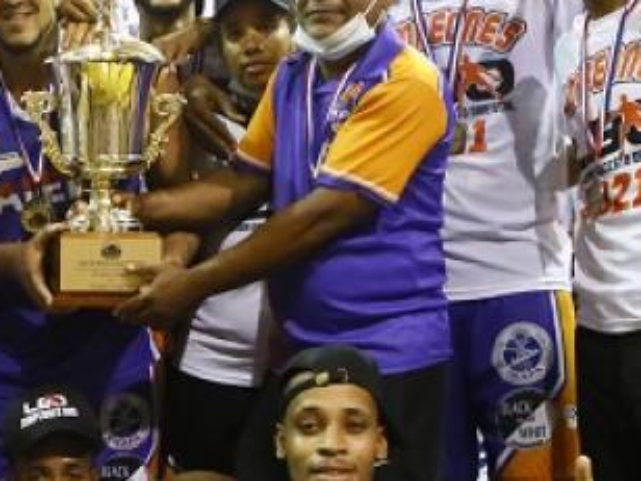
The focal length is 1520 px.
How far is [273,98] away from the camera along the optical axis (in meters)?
3.61

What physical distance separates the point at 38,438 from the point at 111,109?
770mm

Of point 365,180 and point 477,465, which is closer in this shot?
point 365,180

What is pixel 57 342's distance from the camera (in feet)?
12.3

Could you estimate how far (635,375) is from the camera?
3.43 meters

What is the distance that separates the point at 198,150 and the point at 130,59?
1.72 ft

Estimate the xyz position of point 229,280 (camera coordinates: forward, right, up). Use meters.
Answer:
(3.33, -0.20, -0.09)

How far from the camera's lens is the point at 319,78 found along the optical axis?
3503 mm

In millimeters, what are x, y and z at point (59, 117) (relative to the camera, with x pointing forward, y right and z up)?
(3635, -628, 297)

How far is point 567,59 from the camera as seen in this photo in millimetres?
3737

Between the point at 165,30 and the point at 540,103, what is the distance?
1.12 meters

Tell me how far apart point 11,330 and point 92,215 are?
0.47m

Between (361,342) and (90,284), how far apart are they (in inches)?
23.6

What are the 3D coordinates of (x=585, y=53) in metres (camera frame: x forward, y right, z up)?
(3.64, 0.60, 0.43)

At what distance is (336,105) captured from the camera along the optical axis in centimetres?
340

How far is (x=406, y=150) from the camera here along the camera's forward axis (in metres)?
3.33

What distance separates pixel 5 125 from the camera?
3678 millimetres

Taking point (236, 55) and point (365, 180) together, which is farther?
point (236, 55)

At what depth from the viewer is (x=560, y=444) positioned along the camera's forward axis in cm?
380

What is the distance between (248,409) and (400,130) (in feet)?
2.68
